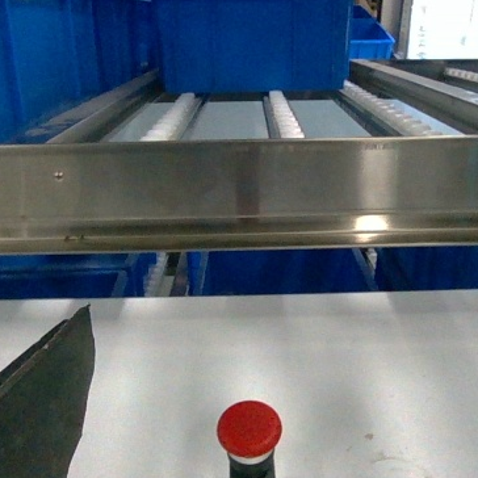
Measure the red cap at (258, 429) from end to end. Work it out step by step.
Actual span ≈ 3.7 cm
Opposite edges: (217, 429), (281, 429)
Apparent span = 281 − 217 = 64 px
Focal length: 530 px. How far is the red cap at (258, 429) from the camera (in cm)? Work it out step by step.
Distance from the camera = focal length × actual span / apparent span = 530 × 3.7 / 64 = 30.6 cm
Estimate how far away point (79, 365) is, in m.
0.094
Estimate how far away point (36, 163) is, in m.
0.410
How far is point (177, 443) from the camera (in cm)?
38.6
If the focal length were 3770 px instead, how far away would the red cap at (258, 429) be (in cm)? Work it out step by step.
Distance from the camera = focal length × actual span / apparent span = 3770 × 3.7 / 64 = 218.0 cm
